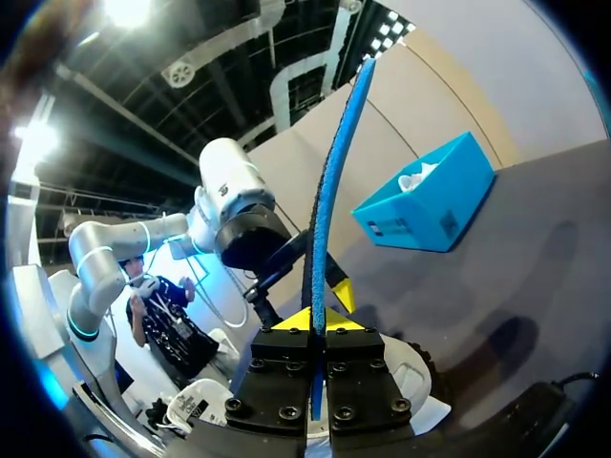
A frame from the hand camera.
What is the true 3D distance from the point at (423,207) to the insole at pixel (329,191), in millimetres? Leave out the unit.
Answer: 299
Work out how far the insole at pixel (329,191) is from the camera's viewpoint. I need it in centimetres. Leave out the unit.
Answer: 8.7
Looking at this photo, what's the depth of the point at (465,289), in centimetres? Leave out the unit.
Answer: 22.5
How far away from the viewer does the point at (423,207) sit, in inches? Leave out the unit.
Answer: 12.7
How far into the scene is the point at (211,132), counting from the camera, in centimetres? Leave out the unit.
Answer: 426.2
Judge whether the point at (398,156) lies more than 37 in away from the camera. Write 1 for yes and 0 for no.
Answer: 1
